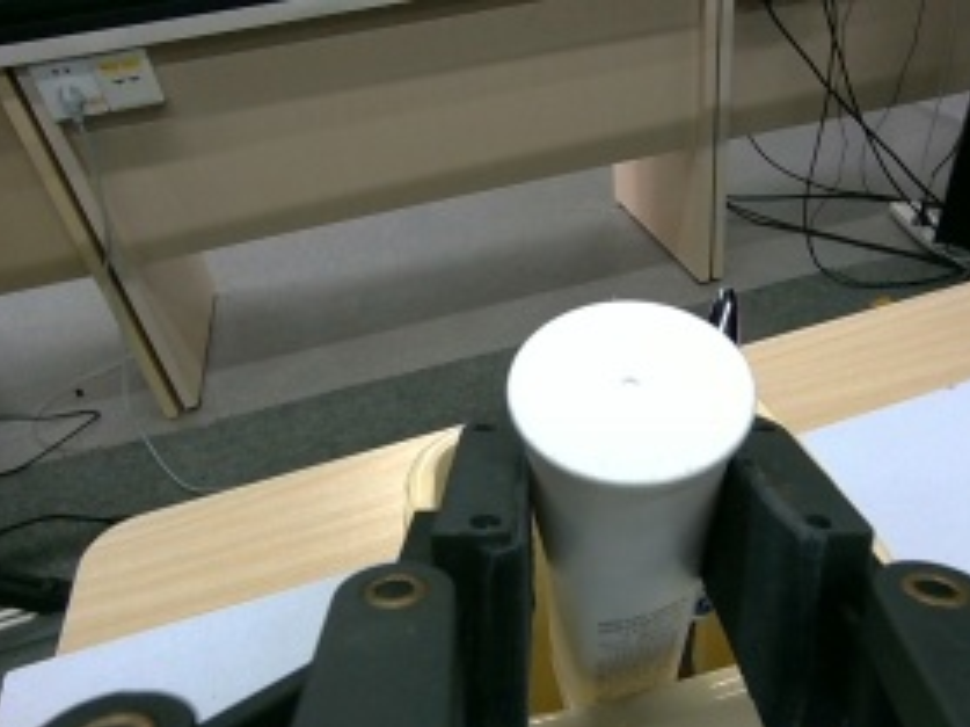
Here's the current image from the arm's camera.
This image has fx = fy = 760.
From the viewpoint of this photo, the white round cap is 0.089 m away.
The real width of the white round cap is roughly 0.029 m.
